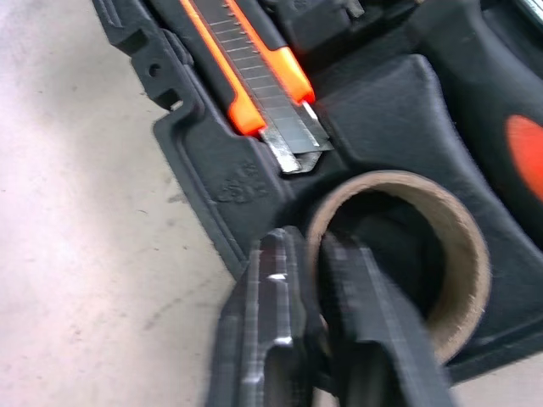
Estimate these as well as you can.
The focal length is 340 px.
### Is the point at [13, 158] at a shallower depth than the brown cardboard core located at [449, 253]? (yes/no)
no

### Give me the depth of the point at [183, 114].
4.2 inches

### I need the actual distance from the point at [183, 114] to the brown cardboard core located at [449, 253], not the on-screen one.
3.5 inches

### The point at [226, 314] vs the point at [293, 30]: is the first one nearer the camera? (yes/no)
yes

### distance camera the point at [332, 224]
3.9 inches

### For this image, is the point at [169, 97] less than 2 inches away from the camera? (yes/no)
no

### what is distance of the point at [434, 253] to the camera
3.9 inches

